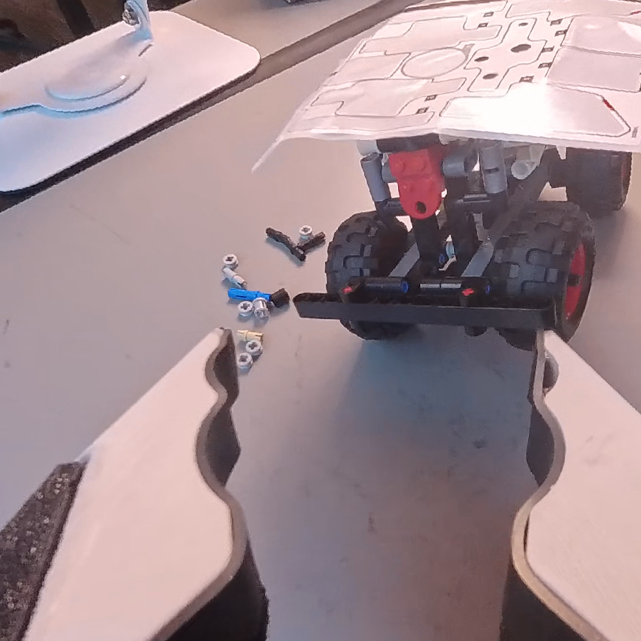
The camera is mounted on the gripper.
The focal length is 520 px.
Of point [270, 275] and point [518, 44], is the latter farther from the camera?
no
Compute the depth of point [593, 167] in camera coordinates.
~25.0cm
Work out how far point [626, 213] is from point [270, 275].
~20.0cm
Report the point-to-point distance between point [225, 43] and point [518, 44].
~36.1cm
